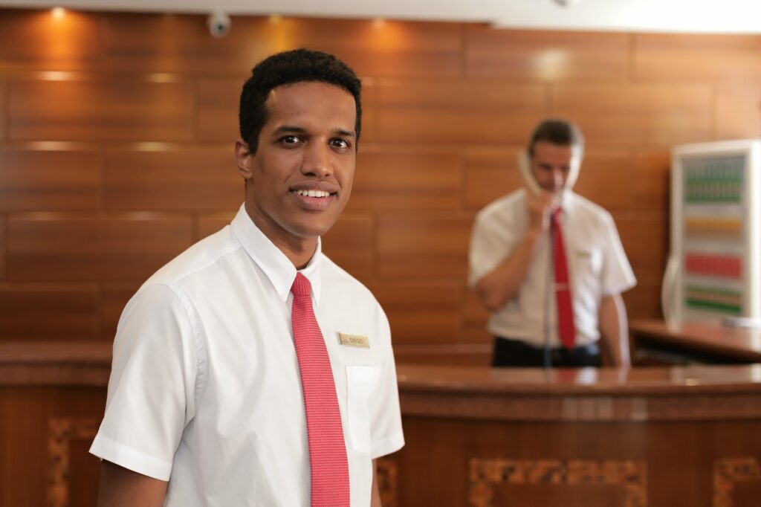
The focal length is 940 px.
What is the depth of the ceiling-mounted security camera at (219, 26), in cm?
578.5
